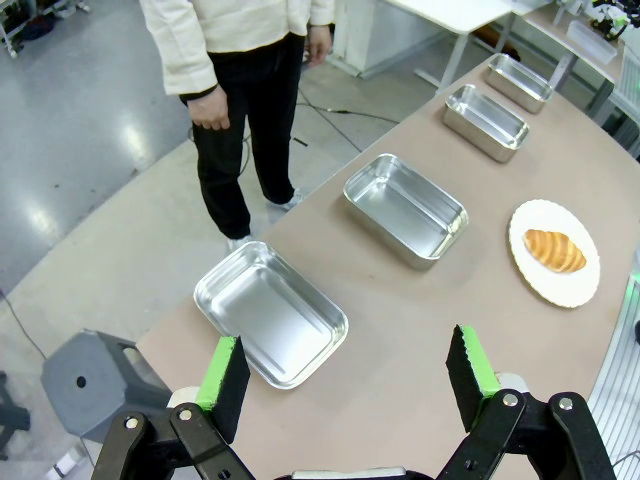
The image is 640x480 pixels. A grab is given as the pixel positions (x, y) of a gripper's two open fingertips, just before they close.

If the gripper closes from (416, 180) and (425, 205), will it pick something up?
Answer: No

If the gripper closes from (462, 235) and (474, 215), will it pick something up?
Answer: No

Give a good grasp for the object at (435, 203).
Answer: [[439, 237], [456, 250]]

